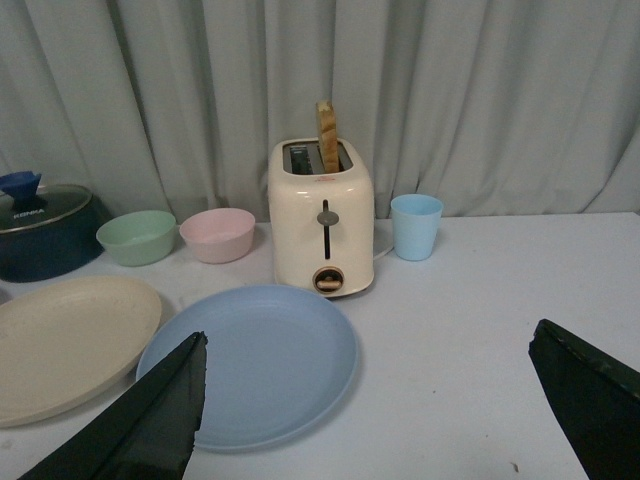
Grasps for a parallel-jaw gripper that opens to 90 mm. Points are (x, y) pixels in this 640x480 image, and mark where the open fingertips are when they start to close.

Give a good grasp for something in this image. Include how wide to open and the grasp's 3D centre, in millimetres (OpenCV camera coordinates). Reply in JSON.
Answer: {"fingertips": [[384, 224], [444, 225]], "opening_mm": 89, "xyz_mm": [139, -30, 588]}

